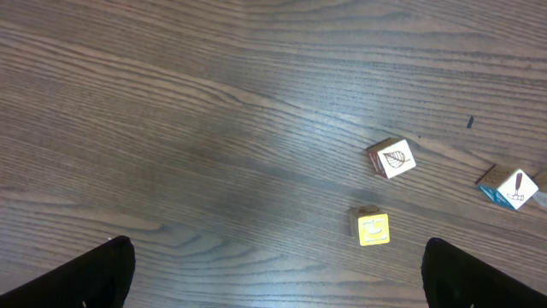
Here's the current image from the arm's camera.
1. If this photo were flipped left-to-right, would the yellow-edged cube at x=369, y=218 appear to the left or right of the block at x=506, y=184?
right
2. Rotating the image by a half turn, which half holds the block at x=506, y=184, right or left?
left
3. If I add a logo on one half, which half makes it overlap the yellow-edged cube at x=369, y=218, left or right?
right
